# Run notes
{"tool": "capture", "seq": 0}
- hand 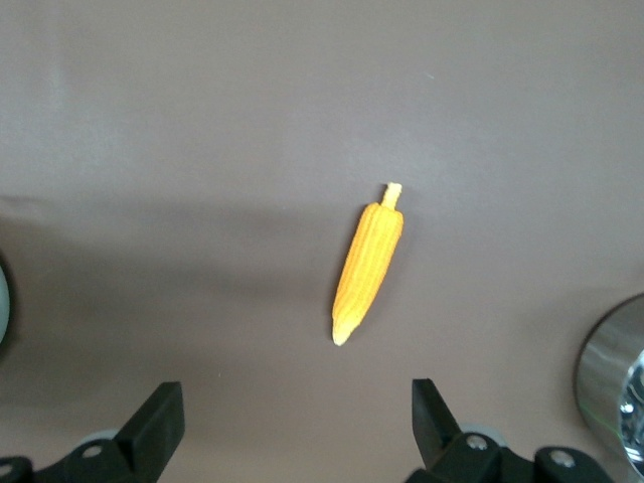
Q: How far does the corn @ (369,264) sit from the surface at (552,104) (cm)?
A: About 29.3 centimetres
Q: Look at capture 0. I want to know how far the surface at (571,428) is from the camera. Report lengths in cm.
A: About 51.5 centimetres
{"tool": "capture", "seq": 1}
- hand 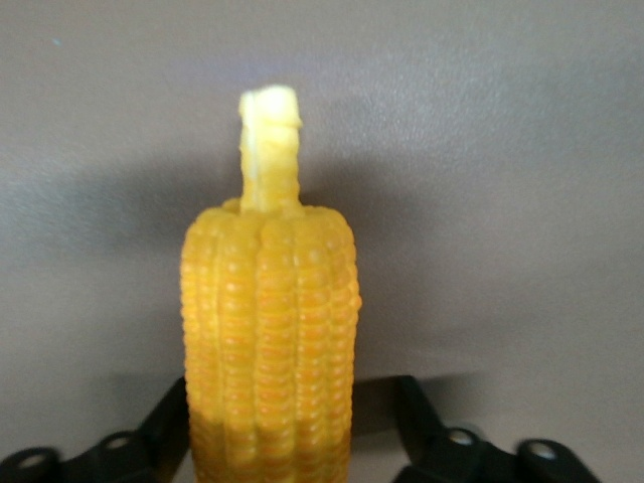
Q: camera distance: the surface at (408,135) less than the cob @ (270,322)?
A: No
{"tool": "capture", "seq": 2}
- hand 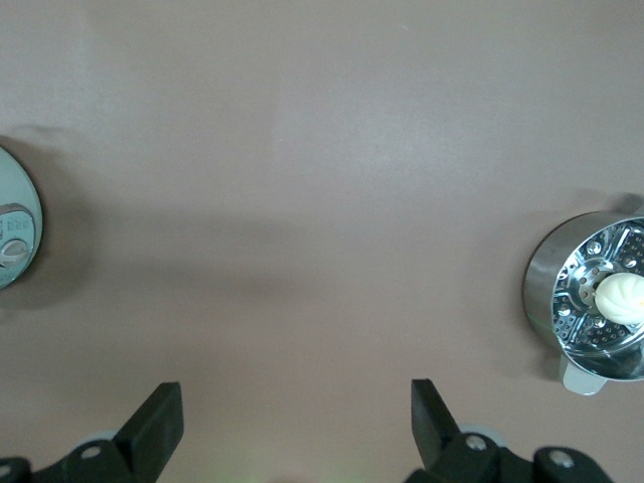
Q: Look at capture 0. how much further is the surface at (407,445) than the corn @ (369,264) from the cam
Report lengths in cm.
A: About 7.2 centimetres
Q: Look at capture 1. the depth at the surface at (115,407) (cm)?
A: About 14.4 centimetres
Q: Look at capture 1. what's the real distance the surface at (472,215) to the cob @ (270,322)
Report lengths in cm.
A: About 7.5 centimetres
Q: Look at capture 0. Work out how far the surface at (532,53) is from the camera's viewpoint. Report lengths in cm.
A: About 45.6 centimetres
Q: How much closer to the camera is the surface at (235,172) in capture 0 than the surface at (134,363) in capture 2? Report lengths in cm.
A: 14.9 centimetres
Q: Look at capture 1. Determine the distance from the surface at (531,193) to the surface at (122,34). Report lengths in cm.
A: About 13.9 centimetres
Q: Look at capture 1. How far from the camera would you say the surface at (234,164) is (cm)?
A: About 12.7 centimetres
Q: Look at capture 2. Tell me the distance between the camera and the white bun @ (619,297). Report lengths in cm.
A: About 57.7 centimetres
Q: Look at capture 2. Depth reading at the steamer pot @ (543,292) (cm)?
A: About 55.2 centimetres
